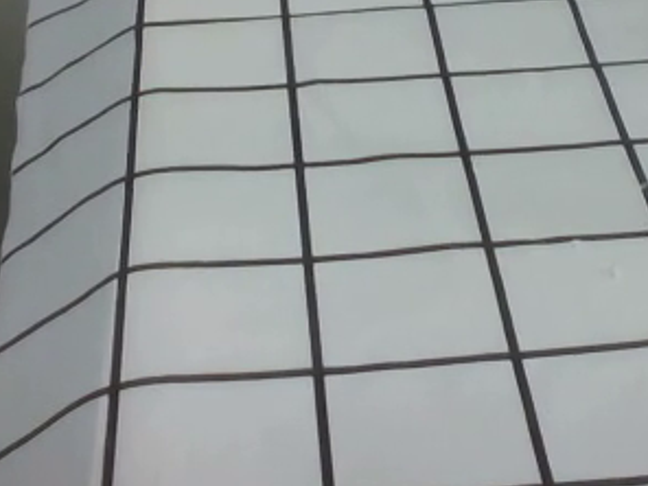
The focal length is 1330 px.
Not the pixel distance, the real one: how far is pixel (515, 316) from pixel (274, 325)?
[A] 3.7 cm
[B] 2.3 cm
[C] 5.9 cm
[C] 5.9 cm
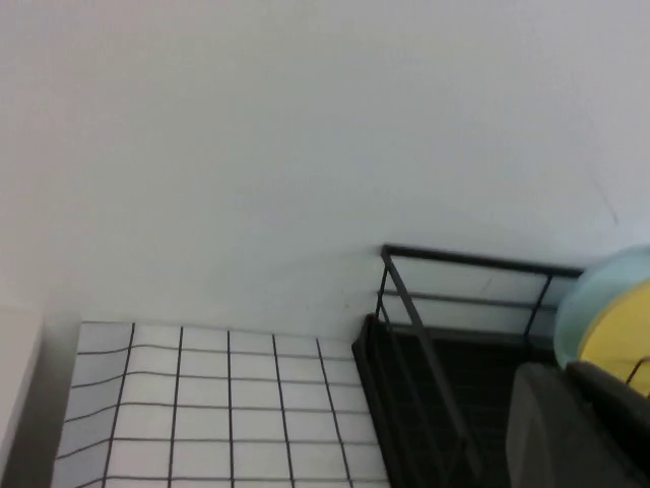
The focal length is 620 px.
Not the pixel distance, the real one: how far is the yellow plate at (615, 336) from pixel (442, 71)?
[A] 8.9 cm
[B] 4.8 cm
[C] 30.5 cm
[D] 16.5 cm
[C] 30.5 cm
